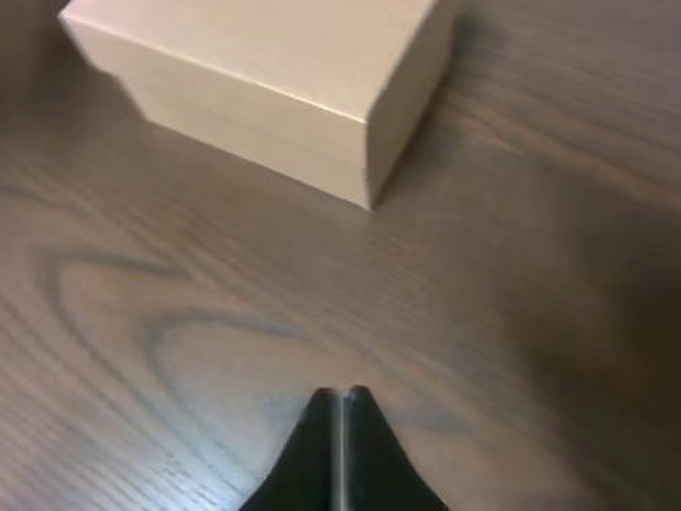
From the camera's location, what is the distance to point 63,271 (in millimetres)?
313

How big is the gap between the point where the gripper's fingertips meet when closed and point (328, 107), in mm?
161

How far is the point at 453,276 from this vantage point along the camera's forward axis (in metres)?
0.288

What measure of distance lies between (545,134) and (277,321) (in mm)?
222

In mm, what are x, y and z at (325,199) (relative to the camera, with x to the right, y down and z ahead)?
(-10, -38, 314)

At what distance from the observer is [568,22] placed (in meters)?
0.350

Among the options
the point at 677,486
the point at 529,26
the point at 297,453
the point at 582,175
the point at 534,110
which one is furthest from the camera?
the point at 529,26

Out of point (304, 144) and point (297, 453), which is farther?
point (304, 144)

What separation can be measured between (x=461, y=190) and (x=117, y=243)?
0.783 ft

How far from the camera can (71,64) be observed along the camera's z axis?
1.250 feet

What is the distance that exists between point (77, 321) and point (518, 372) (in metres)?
0.278

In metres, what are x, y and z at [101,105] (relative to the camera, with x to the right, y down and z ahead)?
(-0.190, -0.119, 0.362)

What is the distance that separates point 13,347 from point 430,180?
0.296m

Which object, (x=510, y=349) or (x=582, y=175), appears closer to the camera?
(x=510, y=349)

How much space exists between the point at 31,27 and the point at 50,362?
0.999 ft

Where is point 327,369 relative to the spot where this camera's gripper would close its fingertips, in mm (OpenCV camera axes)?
(-8, 33, 179)

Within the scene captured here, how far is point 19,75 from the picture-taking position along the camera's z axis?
382mm

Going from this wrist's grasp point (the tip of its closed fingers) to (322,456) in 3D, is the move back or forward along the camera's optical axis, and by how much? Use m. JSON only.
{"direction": "back", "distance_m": 0.025}

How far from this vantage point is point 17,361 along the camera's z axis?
293 millimetres

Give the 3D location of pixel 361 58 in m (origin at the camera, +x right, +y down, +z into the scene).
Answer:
(0.010, -0.096, 0.224)

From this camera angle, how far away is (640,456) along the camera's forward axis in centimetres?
24.3

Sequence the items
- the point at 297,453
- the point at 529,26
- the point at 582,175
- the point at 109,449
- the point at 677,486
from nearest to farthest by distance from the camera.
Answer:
the point at 297,453, the point at 677,486, the point at 109,449, the point at 582,175, the point at 529,26

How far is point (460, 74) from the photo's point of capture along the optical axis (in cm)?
34.2

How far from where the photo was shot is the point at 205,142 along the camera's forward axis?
1.107ft

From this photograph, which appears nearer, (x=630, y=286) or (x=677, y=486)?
(x=677, y=486)

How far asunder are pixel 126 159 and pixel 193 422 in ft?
0.649

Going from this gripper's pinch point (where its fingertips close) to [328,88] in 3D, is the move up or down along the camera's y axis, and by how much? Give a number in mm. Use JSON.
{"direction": "up", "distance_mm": 115}
